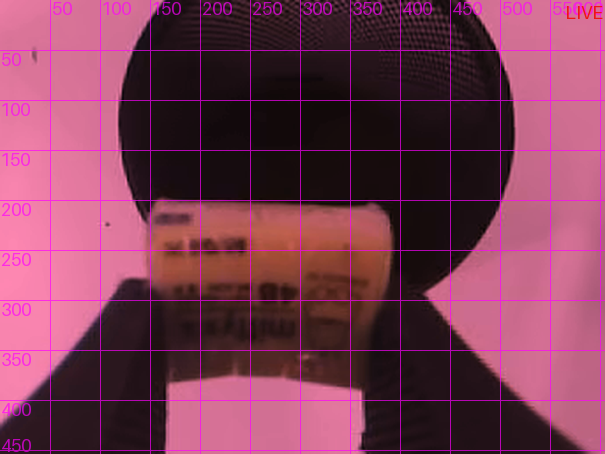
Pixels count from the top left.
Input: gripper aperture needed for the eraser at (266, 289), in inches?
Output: About 1 inch.
